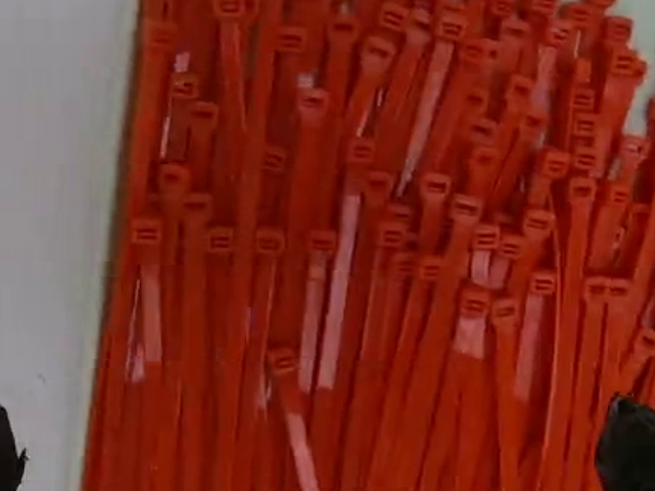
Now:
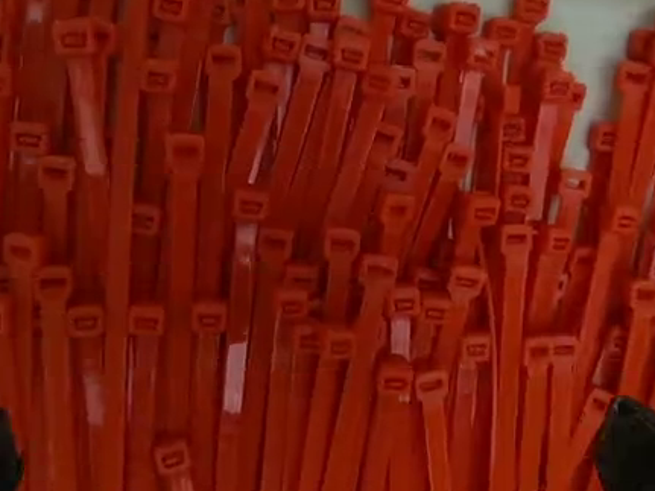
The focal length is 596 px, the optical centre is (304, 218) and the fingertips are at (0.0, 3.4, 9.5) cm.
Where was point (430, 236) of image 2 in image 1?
[508, 186]
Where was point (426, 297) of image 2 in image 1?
[504, 234]
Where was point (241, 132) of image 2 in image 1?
[355, 88]
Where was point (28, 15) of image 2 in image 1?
out of view
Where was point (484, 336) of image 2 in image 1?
[550, 273]
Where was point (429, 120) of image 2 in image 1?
[511, 87]
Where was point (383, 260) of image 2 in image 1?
[470, 200]
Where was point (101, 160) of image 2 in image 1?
[240, 107]
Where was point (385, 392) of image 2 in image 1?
[466, 312]
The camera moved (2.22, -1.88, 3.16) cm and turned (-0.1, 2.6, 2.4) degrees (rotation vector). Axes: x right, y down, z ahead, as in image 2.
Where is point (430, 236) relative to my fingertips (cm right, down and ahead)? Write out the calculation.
Same point in image 1: (508, 186)
Lens distortion: small
With the camera's turn undone = (508, 186) rotated by (0.1, -2.6, -2.4) degrees = (477, 178)
Shift in y = 178 - 236 = -58 px
Pixels from centre = 178 - 218 = -40 px
Depth = (focal length * move down - pixels from centre * move ahead) / shift = (596 * (-1.88) - (-40) * 3.16) / (-58) = (-1120.48 - (-126.4)) / (-58) = -994.08 / (-58) = 17.1 cm
Right of the camera = (x - centre x) * depth / focal length = (430 - 304) * 17.1 / 596 = 3.6 cm
Down from the camera = (y - centre y) * depth / focal length = (236 - 218) * 17.1 / 596 = 0.5 cm
From the fingertips = (right, down, depth) - fingertips = (3.6, 0.5, 17.1) - (0.0, 3.4, 9.5) = (3.6, -2.9, 7.6) cm
Between the fingers? no
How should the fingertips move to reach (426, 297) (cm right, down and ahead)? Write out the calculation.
Same point in image 1: (504, 234)
Lens distortion: small
With the camera's turn undone = (504, 234) rotated by (0.1, -2.6, -2.4) degrees = (475, 225)
Shift in y = 225 - 297 = -72 px
Pixels from centre = 225 - 218 = 7 px
Depth = (focal length * move down - pixels from centre * move ahead) / shift = (596 * (-1.88) - 7 * 3.16) / (-72) = (-1120.48 - 22.12) / (-72) = -1142.6 / (-72) = 15.9 cm
Right of the camera = (x - centre x) * depth / focal length = (426 - 304) * 15.9 / 596 = 3.3 cm
Down from the camera = (y - centre y) * depth / focal length = (297 - 218) * 15.9 / 596 = 2.1 cm
From the fingertips = (right, down, depth) - fingertips = (3.3, 2.1, 15.9) - (0.0, 3.4, 9.5) = (3.3, -1.3, 6.4) cm
Between the fingers? no
